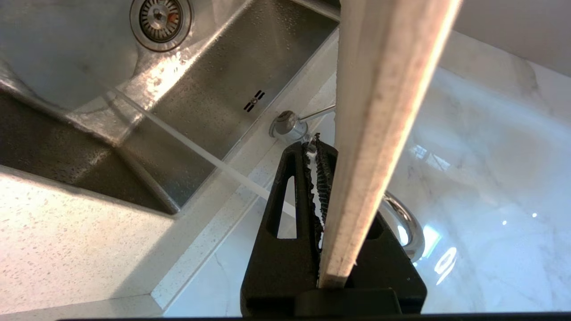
The distance between the lens and the stainless steel sink located at (214,93) is 22 in.
As the crow flies, the spot at pixel (499,262) to the stainless steel sink located at (214,93) is 24 in.
The direct distance between the spot at pixel (515,70) and the spot at pixel (549,136) works out to 6 in.
Of the spot at pixel (184,213) and the spot at pixel (549,136), the more remote from the camera is the spot at pixel (549,136).
From the spot at pixel (184,213) to the spot at pixel (521,45) it is 30 in.
Measured from the camera, the closer of the spot at pixel (515,70) and the spot at pixel (499,262) is the spot at pixel (499,262).
The segment joining the spot at pixel (161,115) and the spot at pixel (526,55) has a length of 31 in.
